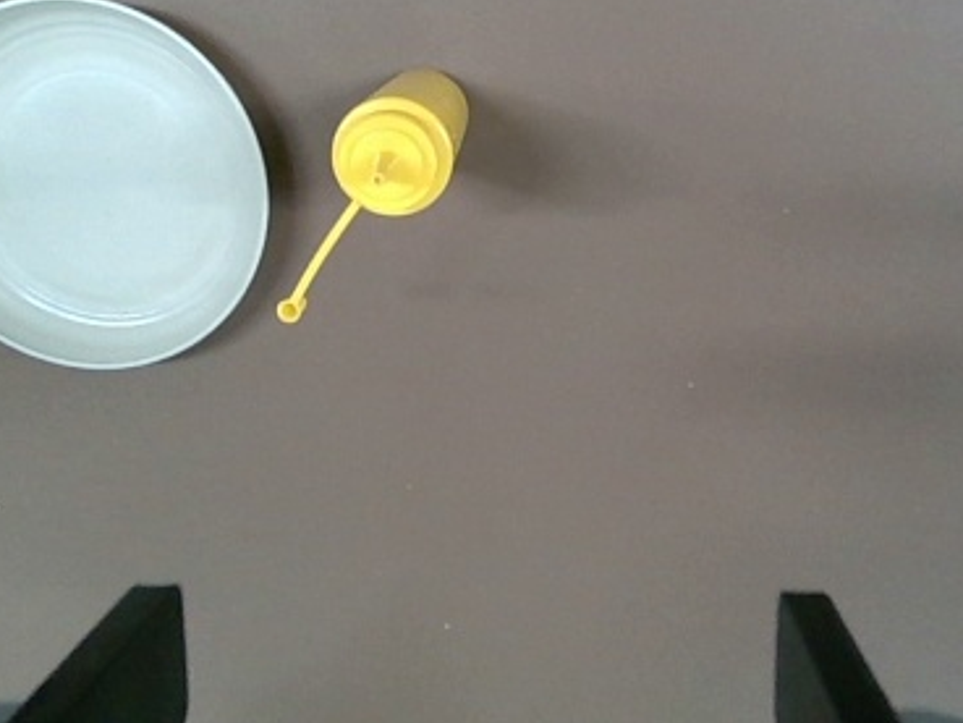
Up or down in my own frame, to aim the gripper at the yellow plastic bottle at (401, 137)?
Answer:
For pointing at the yellow plastic bottle at (401, 137), the required vertical shift in the gripper's frame is up.
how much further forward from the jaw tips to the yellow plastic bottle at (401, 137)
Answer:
I'd say 23.4 centimetres.
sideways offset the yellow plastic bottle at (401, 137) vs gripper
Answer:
For the yellow plastic bottle at (401, 137): 4.6 centimetres to the left.
